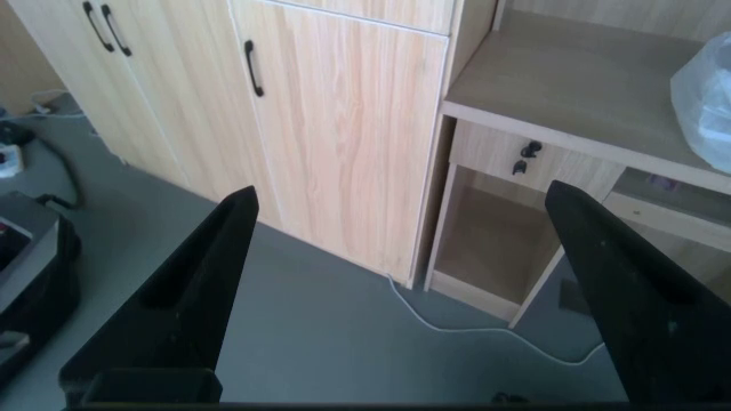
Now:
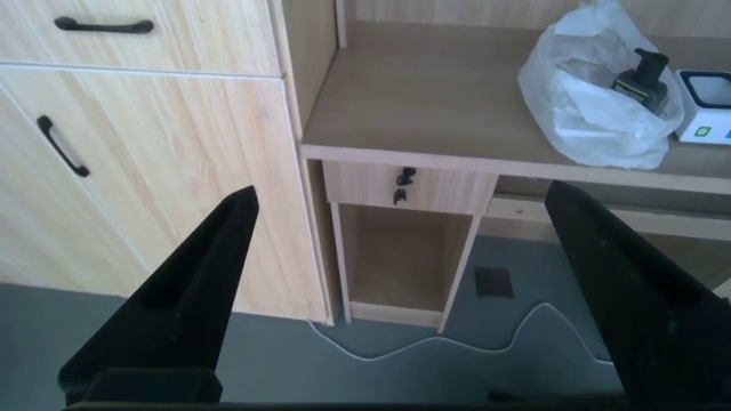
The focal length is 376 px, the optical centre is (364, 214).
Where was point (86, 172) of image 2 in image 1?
[261, 93]
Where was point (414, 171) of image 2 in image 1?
[539, 147]
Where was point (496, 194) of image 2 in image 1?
[617, 189]
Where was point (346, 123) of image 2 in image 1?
[487, 92]
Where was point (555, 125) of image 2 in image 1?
[700, 124]
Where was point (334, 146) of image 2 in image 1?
[473, 108]
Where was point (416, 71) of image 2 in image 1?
[562, 61]
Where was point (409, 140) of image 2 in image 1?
[543, 117]
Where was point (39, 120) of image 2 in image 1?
[245, 43]
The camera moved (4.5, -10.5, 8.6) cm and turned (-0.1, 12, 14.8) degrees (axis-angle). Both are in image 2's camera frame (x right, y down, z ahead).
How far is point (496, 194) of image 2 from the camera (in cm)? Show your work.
Same point in image 1: (617, 189)
Lens distortion: small
With the camera's turn undone = (617, 189) rotated by (0.1, -12, -14.8) degrees = (503, 143)
Shift in y = 143 − 194 = -51 px
Pixels from centre = 143 − 214 = -71 px
Depth = (focal length × move down − pixels from centre × move ahead) / shift = (376 × (-10.5) − (-71) × 8.6) / (-51) = (-3948 − (-610.6)) / (-51) = -3337.4 / (-51) = 65.4 cm
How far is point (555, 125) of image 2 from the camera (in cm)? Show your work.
Same point in image 1: (700, 124)
Lens distortion: small
With the camera's turn undone = (700, 124) rotated by (0.1, -12, -14.8) degrees = (552, 73)
Shift in y = 73 − 125 = -52 px
Pixels from centre = 73 − 214 = -141 px
Depth = (focal length × move down − pixels from centre × move ahead) / shift = (376 × (-10.5) − (-141) × 8.6) / (-52) = (-3948 − (-1212.6)) / (-52) = -2735.4 / (-52) = 52.6 cm
